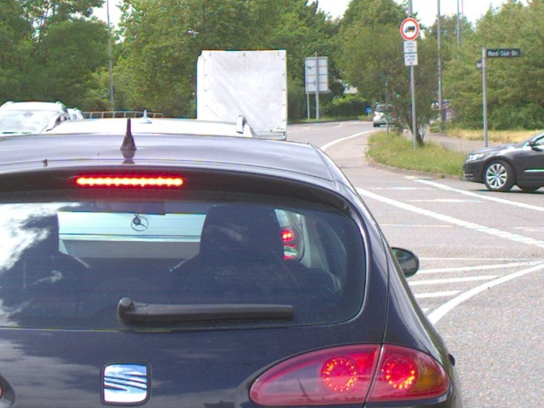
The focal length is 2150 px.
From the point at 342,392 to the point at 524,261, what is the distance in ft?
57.9

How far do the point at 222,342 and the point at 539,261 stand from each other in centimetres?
1778

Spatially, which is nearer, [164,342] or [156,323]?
[164,342]

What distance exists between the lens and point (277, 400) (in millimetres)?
4863

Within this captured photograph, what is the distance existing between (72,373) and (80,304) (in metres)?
0.53

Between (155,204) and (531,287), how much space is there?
14.2 metres

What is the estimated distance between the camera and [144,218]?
5026 millimetres

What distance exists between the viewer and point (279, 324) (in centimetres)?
536

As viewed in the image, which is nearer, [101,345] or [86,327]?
[101,345]

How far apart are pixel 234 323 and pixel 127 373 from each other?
725 millimetres

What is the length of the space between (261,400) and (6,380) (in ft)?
1.94

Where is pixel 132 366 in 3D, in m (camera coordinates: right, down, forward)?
(-0.31, 0.36, 4.78)

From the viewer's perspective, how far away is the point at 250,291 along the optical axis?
214 inches

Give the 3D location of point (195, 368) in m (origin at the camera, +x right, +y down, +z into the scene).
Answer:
(-0.17, 0.37, 4.89)

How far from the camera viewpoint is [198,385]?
483 centimetres

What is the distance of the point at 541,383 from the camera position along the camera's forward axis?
40.8 ft

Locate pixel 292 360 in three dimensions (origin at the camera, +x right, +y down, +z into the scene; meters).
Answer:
(0.04, 0.35, 4.86)

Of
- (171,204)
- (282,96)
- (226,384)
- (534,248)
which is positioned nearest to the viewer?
(226,384)

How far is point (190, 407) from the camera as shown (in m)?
4.71

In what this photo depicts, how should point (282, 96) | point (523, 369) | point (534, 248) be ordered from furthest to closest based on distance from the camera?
point (282, 96), point (534, 248), point (523, 369)

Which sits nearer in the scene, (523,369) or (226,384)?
(226,384)

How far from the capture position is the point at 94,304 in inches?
214

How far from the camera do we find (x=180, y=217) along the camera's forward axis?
5.24m
